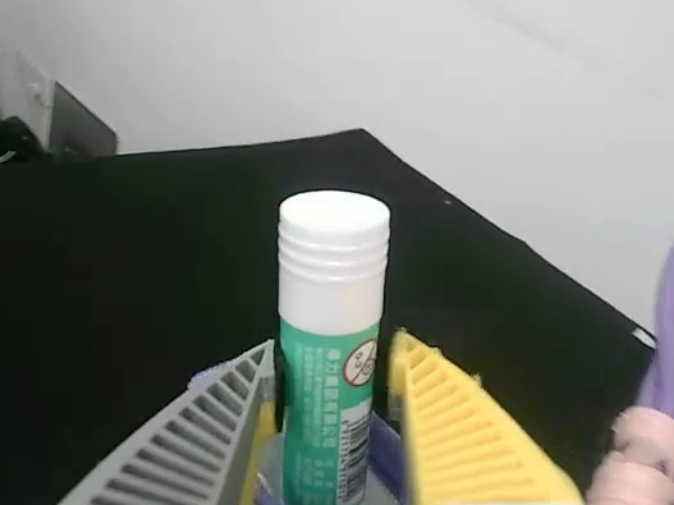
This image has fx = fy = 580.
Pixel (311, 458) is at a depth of 13.5 cm.
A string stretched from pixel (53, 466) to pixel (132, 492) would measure 29.2 cm.
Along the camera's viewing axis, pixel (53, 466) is 33.0 cm out.
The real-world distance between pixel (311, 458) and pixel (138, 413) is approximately 27.3 cm.
